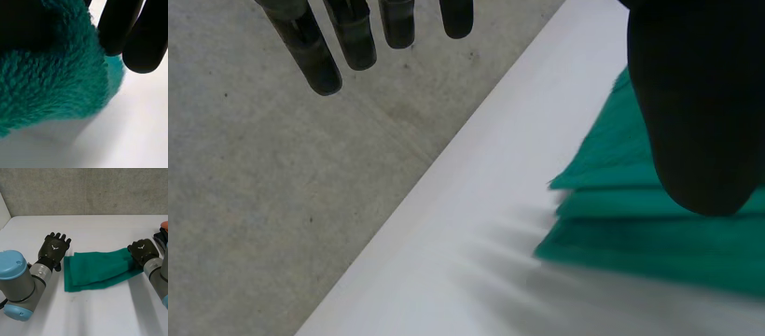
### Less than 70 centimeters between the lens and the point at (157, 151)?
Yes.

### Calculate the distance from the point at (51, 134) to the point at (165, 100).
Around 18.3 centimeters.

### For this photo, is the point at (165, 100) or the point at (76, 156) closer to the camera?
The point at (76, 156).

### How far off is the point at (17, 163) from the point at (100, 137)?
Around 8.0 centimeters.

